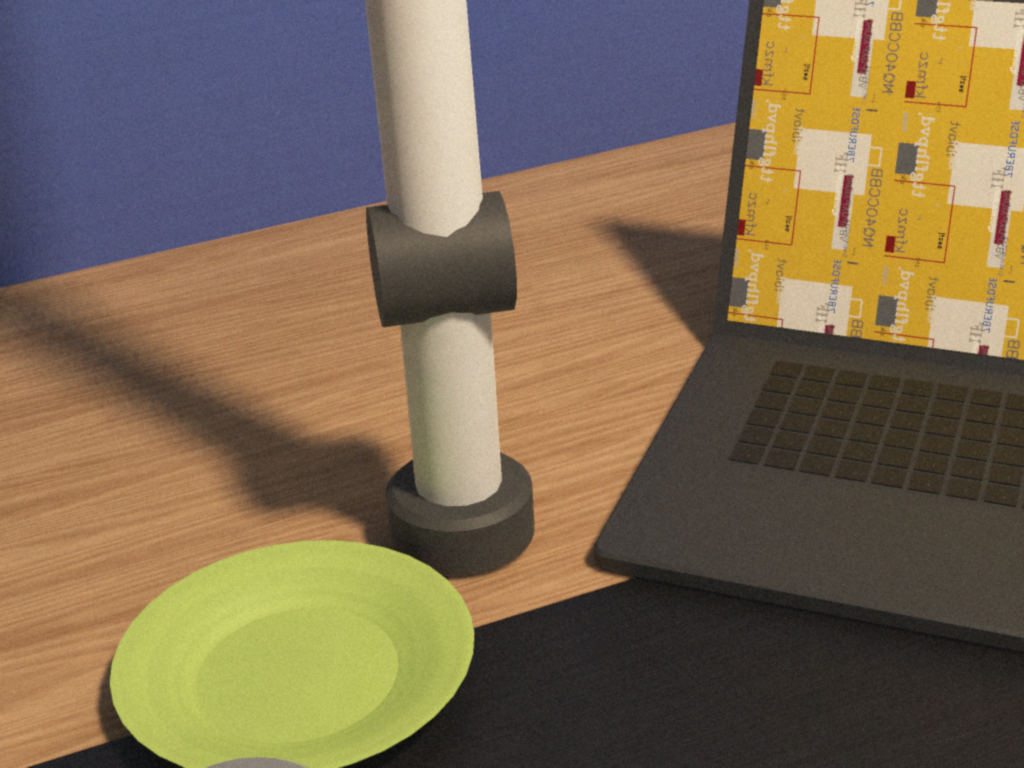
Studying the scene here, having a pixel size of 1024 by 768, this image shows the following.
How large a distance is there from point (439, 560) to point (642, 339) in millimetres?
268

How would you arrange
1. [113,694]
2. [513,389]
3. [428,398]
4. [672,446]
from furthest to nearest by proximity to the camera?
1. [513,389]
2. [672,446]
3. [428,398]
4. [113,694]

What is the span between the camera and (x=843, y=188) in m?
0.926

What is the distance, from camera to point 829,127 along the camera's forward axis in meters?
0.924

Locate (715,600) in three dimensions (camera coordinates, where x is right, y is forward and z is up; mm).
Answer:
(99, 760, -105)

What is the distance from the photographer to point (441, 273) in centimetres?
70.8

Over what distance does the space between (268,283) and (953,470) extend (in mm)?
493

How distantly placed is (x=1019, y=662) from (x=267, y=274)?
0.594 meters

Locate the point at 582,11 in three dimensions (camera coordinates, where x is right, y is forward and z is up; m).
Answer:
(0.054, 1.195, 0.284)

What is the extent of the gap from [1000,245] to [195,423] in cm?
48.0

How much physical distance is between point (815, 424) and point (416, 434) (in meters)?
0.238

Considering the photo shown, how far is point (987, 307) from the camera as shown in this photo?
2.970 feet

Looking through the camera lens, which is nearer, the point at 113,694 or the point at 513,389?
the point at 113,694

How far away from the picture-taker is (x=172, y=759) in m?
0.658

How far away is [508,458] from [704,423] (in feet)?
0.416

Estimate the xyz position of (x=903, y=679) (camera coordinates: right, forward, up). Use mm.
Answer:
(176, 705, -133)

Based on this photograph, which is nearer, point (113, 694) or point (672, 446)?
point (113, 694)

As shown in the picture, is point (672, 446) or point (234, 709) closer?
point (234, 709)

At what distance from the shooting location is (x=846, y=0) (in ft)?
2.988

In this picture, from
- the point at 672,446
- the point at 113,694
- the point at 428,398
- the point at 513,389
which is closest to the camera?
the point at 113,694

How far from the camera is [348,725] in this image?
692mm

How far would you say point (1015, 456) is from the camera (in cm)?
83.1

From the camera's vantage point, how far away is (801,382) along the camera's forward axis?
0.908m
